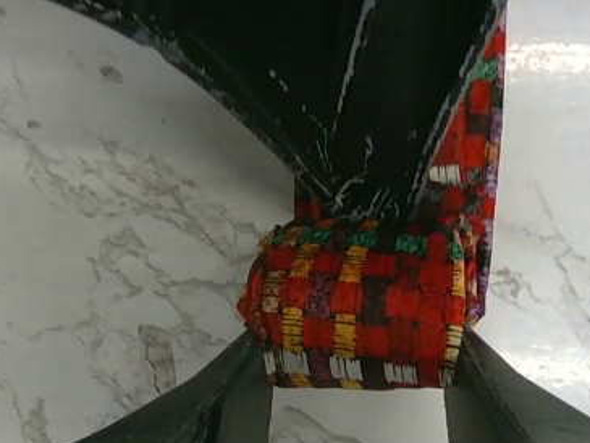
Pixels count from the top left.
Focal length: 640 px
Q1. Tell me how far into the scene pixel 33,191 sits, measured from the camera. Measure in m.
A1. The range from the camera to pixel 33,191 is 0.20 m.

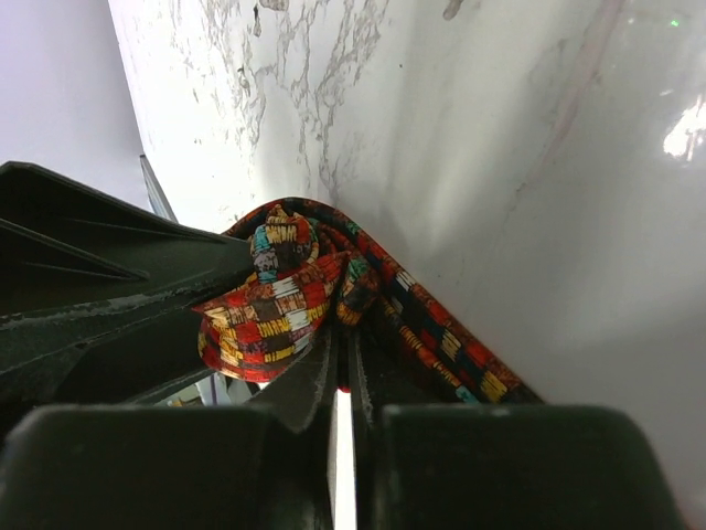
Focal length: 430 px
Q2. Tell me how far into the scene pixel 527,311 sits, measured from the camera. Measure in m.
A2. The range from the camera to pixel 527,311 is 0.09 m.

